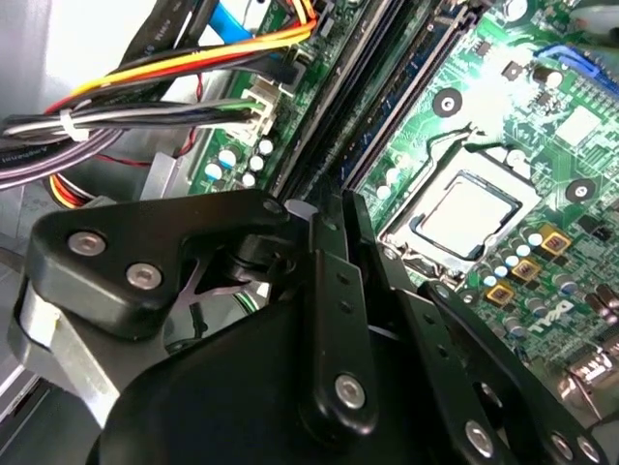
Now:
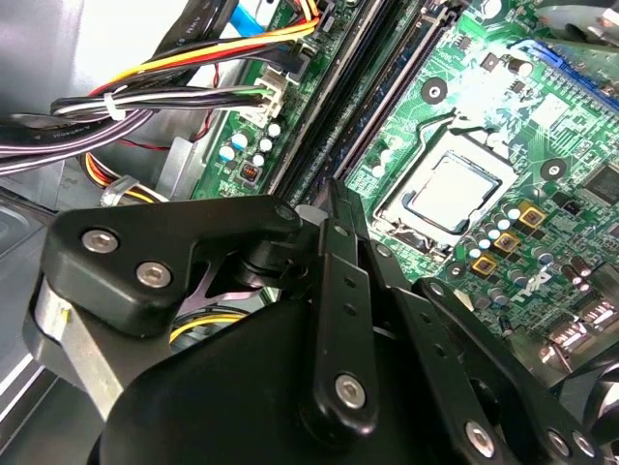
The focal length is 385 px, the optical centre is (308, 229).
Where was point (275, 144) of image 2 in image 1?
[267, 162]
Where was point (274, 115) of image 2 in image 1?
[265, 131]
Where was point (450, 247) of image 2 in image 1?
[462, 274]
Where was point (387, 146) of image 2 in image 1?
[393, 164]
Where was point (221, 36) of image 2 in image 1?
[200, 42]
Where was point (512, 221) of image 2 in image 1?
[532, 247]
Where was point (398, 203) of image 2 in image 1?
[406, 227]
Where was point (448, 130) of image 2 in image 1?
[462, 146]
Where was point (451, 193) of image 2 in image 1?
[465, 216]
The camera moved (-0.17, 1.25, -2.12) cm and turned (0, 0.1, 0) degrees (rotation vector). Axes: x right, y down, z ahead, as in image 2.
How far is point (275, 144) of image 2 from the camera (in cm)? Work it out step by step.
Same point in image 1: (267, 162)
Lens distortion: small
Without the rotation = (267, 162) rotated by (0, -0.1, 0) degrees = (266, 162)
Shift in y = 162 - 144 = 18 px
Pixels from centre = 162 - 229 = -67 px
Depth = (focal length * move down - pixels from centre * move ahead) / shift = (385 * 1.25 - (-67) * (-2.12)) / 18 = (481.25 - 142.04) / 18 = 339.21 / 18 = 18.8 cm
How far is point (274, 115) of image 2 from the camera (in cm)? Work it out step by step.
Same point in image 1: (265, 131)
Lens distortion: small
Without the rotation = (265, 131) rotated by (0, -0.1, 0) degrees = (264, 131)
Shift in y = 131 - 115 = 16 px
Pixels from centre = 131 - 229 = -98 px
Depth = (focal length * move down - pixels from centre * move ahead) / shift = (385 * 1.25 - (-98) * (-2.12)) / 16 = (481.25 - 207.76) / 16 = 273.49 / 16 = 17.1 cm
